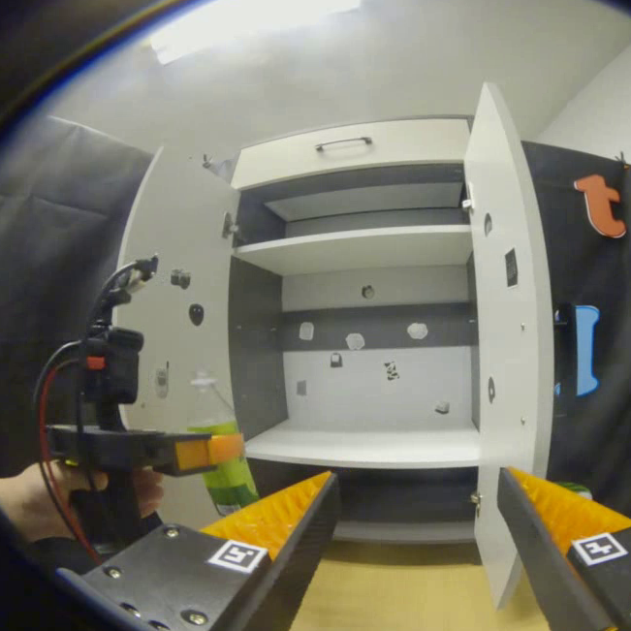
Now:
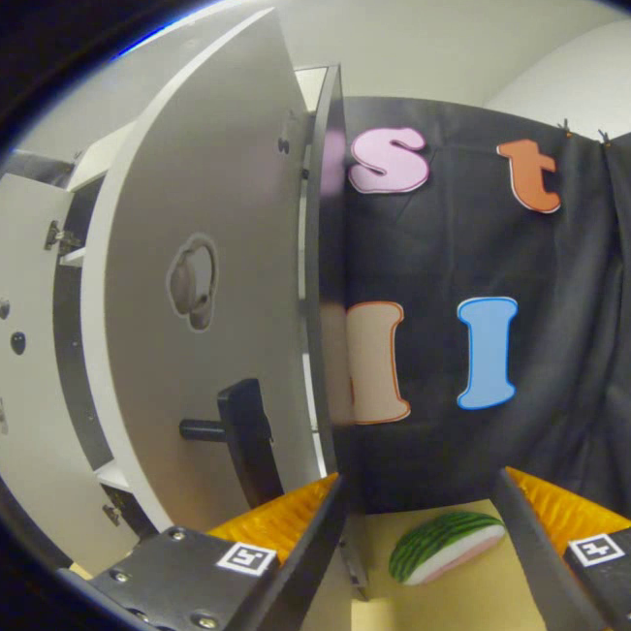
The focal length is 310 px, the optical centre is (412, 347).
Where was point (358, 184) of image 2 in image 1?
hidden
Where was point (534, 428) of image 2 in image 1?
[612, 417]
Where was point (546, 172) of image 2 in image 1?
[612, 202]
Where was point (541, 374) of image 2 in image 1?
[616, 371]
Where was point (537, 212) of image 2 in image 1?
[609, 237]
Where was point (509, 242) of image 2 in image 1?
[589, 263]
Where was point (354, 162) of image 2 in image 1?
hidden
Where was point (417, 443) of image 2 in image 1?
hidden
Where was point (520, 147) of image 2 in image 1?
[591, 182]
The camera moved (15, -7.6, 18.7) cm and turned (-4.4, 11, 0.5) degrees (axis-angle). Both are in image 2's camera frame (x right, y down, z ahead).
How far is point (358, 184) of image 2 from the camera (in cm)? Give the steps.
Match in image 1: hidden, so can't triangulate
Depth by eye ≈ 63.4 cm
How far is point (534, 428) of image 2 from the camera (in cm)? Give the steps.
Match in image 1: (612, 417)
Lens distortion: too large to triangulate
Depth by eye ≈ 82.3 cm
